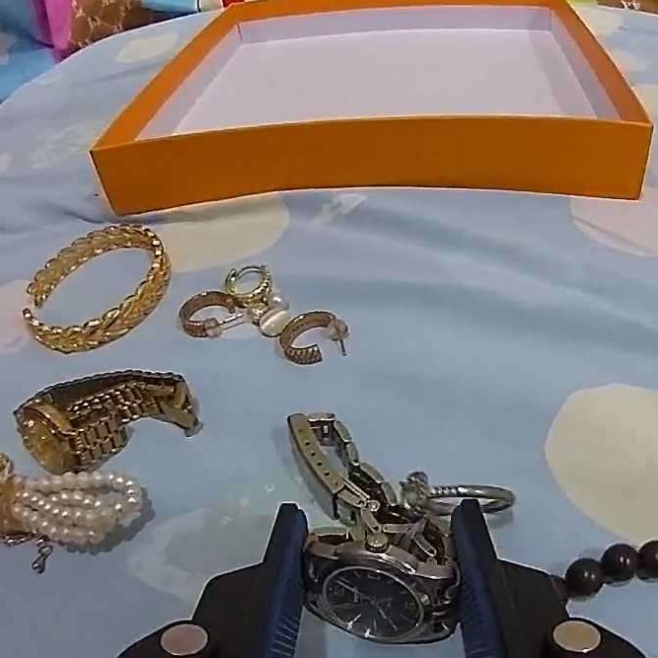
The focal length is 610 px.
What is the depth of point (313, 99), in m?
0.28
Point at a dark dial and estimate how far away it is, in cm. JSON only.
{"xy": [368, 603], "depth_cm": 11.4}
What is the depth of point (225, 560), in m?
0.13
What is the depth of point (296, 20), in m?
0.34
